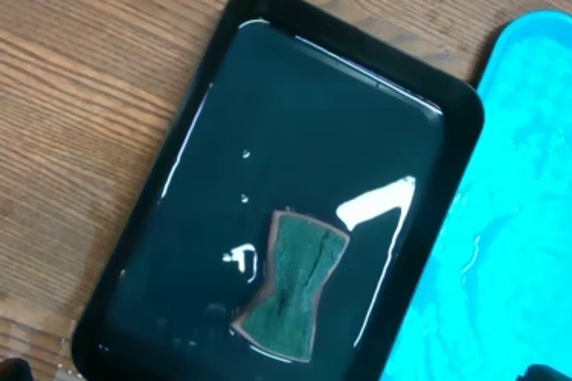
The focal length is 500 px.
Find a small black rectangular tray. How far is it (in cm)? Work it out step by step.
Position in the image: (307, 172)
Opposite edges: (151, 171), (416, 280)
Size in pixels = sqrt((416 - 151)^2 + (280 - 171)^2) = 287 px
Actual size: about 19.4 cm
Depth = focal length * actual size / size in pixels = 500 * 19.4 / 287 = 33.8 cm
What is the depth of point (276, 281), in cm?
32.8
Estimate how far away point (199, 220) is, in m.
0.34
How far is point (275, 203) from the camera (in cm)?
34.8
